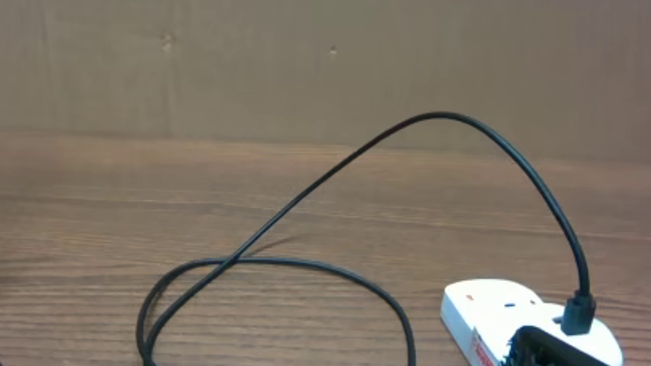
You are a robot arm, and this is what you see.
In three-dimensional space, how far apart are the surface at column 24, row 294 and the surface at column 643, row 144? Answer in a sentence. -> Between the surface at column 24, row 294 and the surface at column 643, row 144, the distance is 65.3 centimeters.
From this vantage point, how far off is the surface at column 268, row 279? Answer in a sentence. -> Seen from the camera, the surface at column 268, row 279 lies at a depth of 40.2 centimeters.
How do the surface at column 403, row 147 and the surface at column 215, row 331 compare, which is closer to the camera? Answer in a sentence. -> Of the surface at column 403, row 147 and the surface at column 215, row 331, the camera is closer to the surface at column 215, row 331.
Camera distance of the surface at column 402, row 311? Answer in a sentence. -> Looking through the camera, the surface at column 402, row 311 is about 38.1 centimeters away.
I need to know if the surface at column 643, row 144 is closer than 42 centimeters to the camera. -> no
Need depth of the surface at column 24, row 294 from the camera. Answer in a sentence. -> Seen from the camera, the surface at column 24, row 294 lies at a depth of 36.2 centimeters.
